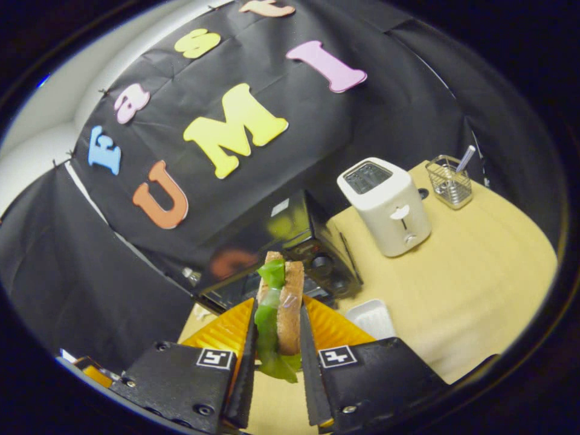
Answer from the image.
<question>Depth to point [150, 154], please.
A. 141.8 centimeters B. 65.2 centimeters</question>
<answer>B</answer>
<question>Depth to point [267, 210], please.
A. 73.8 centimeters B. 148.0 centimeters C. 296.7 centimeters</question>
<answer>A</answer>
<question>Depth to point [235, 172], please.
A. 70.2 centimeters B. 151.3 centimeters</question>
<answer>A</answer>
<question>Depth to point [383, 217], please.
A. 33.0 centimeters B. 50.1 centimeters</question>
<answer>A</answer>
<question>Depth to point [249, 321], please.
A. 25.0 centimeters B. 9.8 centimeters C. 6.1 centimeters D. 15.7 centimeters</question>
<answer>B</answer>
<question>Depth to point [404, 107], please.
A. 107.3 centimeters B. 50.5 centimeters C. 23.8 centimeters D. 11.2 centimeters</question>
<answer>B</answer>
